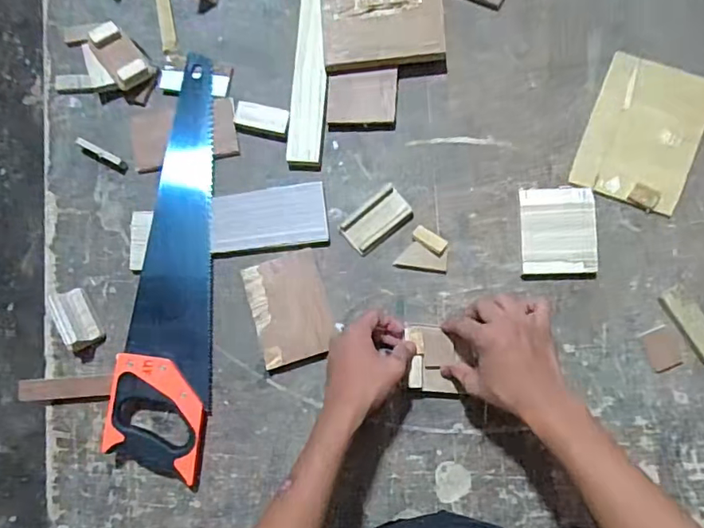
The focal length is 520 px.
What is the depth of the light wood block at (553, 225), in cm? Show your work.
Endpoints: (558, 187), (558, 275)
Actual size: about 10.4 cm
Size in pixels = 275 - 187 = 88 px
Distance from the camera = focal length * actual size / size in pixels = 520 * 10.4 / 88 = 61.5 cm
